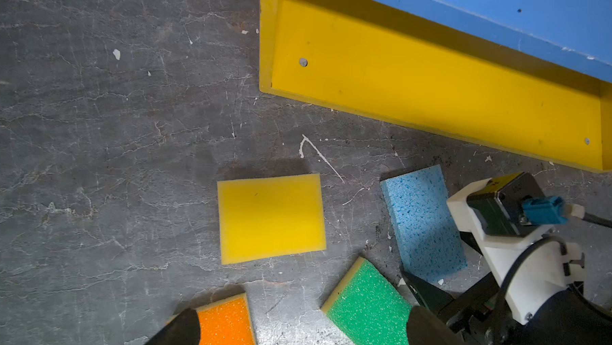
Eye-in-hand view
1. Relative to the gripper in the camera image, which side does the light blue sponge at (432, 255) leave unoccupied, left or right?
left
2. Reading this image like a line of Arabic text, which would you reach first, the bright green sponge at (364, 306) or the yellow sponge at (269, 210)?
the bright green sponge
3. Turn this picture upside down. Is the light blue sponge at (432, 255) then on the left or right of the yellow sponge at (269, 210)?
left
